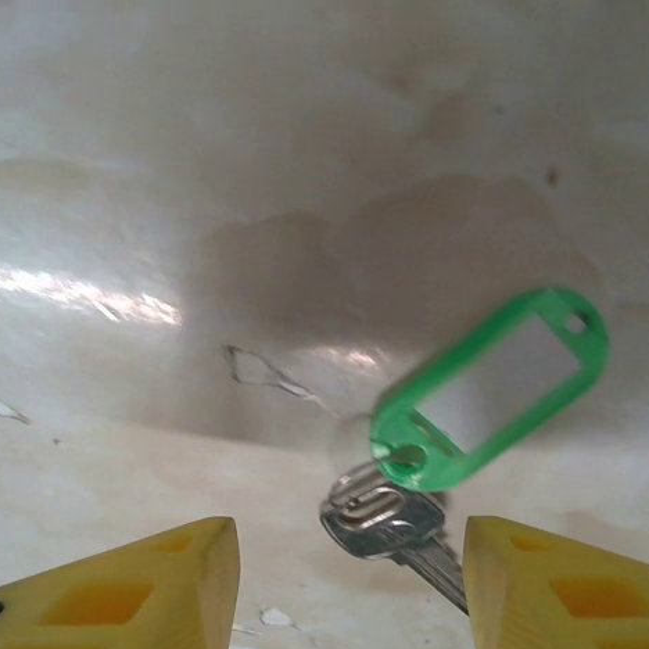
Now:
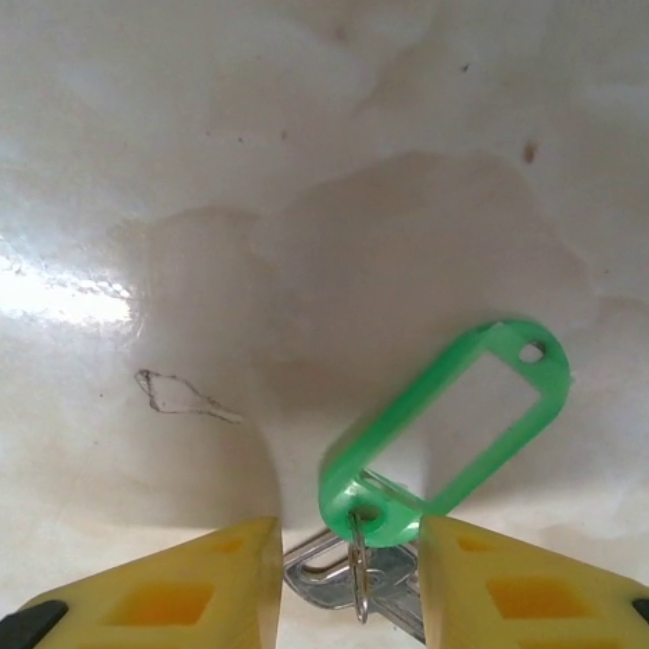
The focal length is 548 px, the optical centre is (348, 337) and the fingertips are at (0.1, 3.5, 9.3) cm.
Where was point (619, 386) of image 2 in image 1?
[637, 377]
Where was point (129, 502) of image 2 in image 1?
[209, 459]
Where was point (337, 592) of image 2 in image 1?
[371, 544]
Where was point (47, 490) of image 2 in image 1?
[143, 445]
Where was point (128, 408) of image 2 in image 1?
[214, 378]
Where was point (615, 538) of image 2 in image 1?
[636, 526]
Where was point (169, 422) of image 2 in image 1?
[247, 391]
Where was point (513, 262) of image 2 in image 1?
[540, 265]
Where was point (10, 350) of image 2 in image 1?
[128, 325]
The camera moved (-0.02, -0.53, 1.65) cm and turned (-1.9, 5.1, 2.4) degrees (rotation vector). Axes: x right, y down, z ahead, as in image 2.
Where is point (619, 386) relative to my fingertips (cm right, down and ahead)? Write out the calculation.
In image 1: (637, 377)
Lens distortion: small
With the camera's turn undone = (637, 377) rotated by (1.9, -5.1, -2.4) degrees = (578, 347)
Disparity in x = 578 - 619 = -41 px
Pixels from centre = 578 - 348 = 230 px
Depth = (focal length * move right - pixels from centre * move ahead) / disparity = (548 * (-0.02) - 230 * 1.65) / (-41) = (-10.96 - 379.5) / (-41) = -390.46 / (-41) = 9.5 cm
Right of the camera = (x - centre x) * depth / focal length = (619 - 348) * 9.5 / 548 = 4.7 cm
Down from the camera = (y - centre y) * depth / focal length = (386 - 337) * 9.5 / 548 = 0.8 cm
From the fingertips = (right, down, depth) - fingertips = (4.7, 0.8, 9.5) - (0.1, 3.5, 9.3) = (4.6, -2.7, 0.2) cm
Between the fingers? no
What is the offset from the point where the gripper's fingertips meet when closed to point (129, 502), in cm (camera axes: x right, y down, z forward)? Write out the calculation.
In image 1: (209, 459)
Lens distortion: small
With the camera's turn undone = (209, 459) rotated by (1.9, -5.1, -2.4) degrees = (162, 450)
Disparity in y = 450 - 502 = -52 px
Pixels from centre = 450 - 337 = 113 px
Depth = (focal length * move down - pixels from centre * move ahead) / disparity = (548 * (-0.53) - 113 * 1.65) / (-52) = (-290.44 - 186.45) / (-52) = -476.89 / (-52) = 9.2 cm
Right of the camera = (x - centre x) * depth / focal length = (129 - 348) * 9.2 / 548 = -3.7 cm
Down from the camera = (y - centre y) * depth / focal length = (502 - 337) * 9.2 / 548 = 2.8 cm
From the fingertips = (right, down, depth) - fingertips = (-3.7, 2.8, 9.2) - (0.1, 3.5, 9.3) = (-3.8, -0.7, -0.1) cm
Between the fingers? maybe
